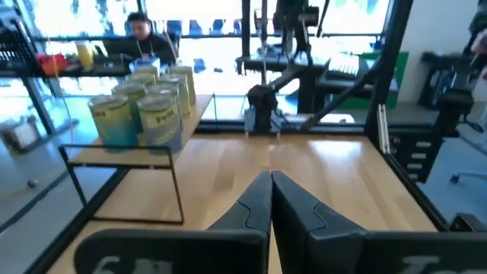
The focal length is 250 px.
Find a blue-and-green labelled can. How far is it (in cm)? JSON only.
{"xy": [109, 106], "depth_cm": 42.9}
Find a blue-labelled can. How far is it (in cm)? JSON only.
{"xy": [163, 88], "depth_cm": 51.2}
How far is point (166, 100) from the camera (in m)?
0.45
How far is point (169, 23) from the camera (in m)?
3.18
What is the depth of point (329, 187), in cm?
59.8
